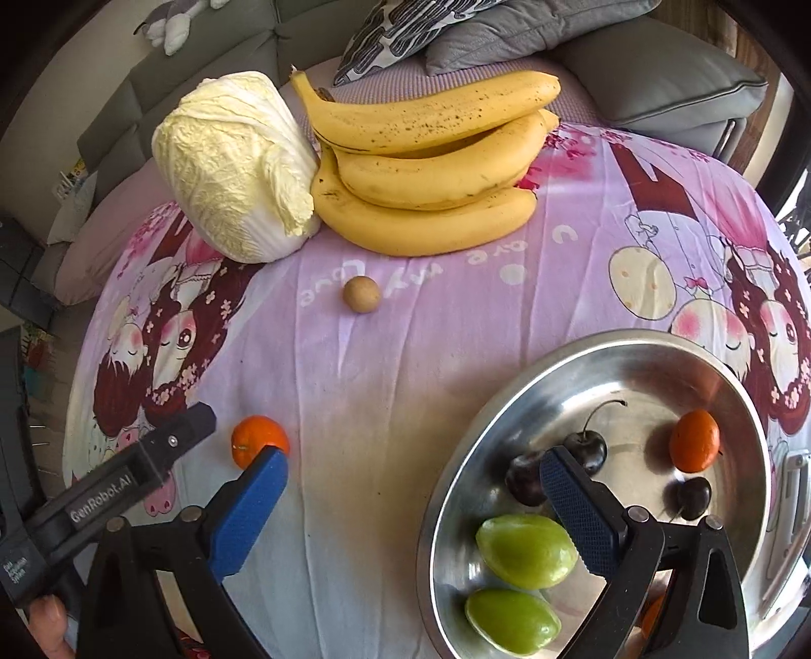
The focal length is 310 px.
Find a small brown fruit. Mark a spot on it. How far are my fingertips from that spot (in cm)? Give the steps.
Where the fingertips would meet: pixel (413, 443), depth ≈ 12.9 cm
Small brown fruit: pixel (361, 294), depth ≈ 19.7 cm
Forward = object depth − fingertip depth = 19.7 − 12.9 = 6.8 cm
Right of the fingertips ≈ -3.3 cm
Down from the fingertips ≈ -7.7 cm
Total distance = √(forward² + right² + down²) = √(6.8² + (-3.3)² + (-7.7)²) = 10.8 cm
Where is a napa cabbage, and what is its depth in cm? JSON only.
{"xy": [233, 162], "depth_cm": 13.2}
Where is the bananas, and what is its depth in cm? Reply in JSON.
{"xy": [431, 168], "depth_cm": 17.2}
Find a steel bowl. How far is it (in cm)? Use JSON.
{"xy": [456, 482], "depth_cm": 13.8}
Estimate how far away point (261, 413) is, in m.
0.204
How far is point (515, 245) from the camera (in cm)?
20.8
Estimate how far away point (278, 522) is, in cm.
17.5
